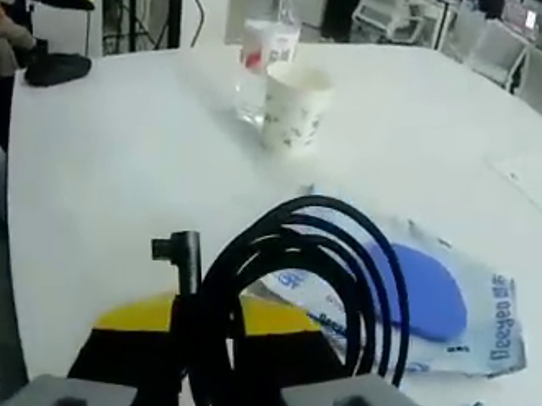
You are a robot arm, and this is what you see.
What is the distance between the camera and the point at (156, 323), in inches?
It's 3.7 in away.

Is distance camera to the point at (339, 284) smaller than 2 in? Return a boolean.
False

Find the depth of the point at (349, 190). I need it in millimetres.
About 337 mm.

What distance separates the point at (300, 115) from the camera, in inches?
12.7 in, roughly.

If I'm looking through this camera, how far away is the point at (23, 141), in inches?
Roughly 11.2 in.

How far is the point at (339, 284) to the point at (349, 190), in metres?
Looks like 0.203 m.

